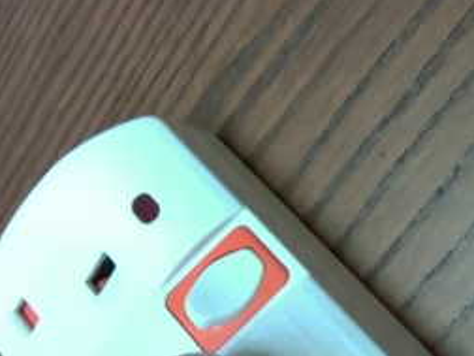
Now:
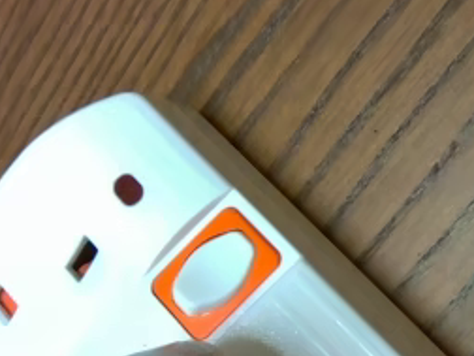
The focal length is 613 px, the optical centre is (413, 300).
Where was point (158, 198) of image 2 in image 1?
[174, 217]
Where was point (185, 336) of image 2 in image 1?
[195, 348]
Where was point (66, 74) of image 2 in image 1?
[92, 98]
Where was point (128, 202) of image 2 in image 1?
[145, 220]
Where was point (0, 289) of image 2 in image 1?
[24, 302]
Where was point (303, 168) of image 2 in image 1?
[313, 189]
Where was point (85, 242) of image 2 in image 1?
[104, 257]
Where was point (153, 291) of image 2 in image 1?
[166, 304]
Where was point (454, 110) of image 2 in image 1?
[459, 134]
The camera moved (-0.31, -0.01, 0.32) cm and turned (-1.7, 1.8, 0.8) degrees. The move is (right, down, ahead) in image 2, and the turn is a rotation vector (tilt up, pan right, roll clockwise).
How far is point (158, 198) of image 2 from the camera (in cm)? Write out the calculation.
Same point in image 1: (174, 217)
Lens distortion: small
Corrected for the turn = (174, 217) rotated by (1.7, -1.8, -0.8) degrees = (149, 201)
Shift in x = 149 − 158 = -9 px, too small to triangulate
Estimated depth ≈ 11.3 cm
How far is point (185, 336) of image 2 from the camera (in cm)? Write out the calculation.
Same point in image 1: (195, 348)
Lens distortion: small
Corrected for the turn = (195, 348) rotated by (1.7, -1.8, -0.8) degrees = (174, 333)
Shift in x = 174 − 185 = -11 px
Pixels from centre = 174 − 413 = -239 px
Depth = (focal length × move right − pixels from centre × move ahead) / shift = (613 × (-0.31) − (-239) × 0.32) / (-11) = (-190.03 − (-76.48)) / (-11) = -113.55 / (-11) = 10.3 cm
